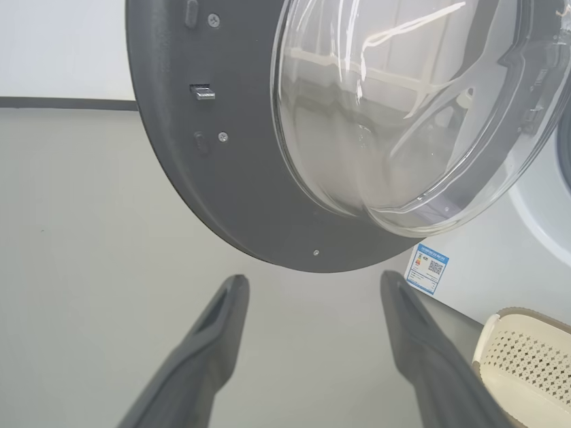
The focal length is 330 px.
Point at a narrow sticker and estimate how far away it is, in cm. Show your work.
Position in the image: (425, 272)
Endpoints: (412, 262), (441, 276)
Apparent size = √((441 − 412)² + (276 − 262)²) = 32 px
True size ≈ 6.2 cm
Distance from the camera = focal length × true size ÷ apparent size = 330 × 6.2 ÷ 32 = 63.9 cm
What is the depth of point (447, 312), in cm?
68.4
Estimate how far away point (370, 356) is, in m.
0.59
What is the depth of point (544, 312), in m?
0.56
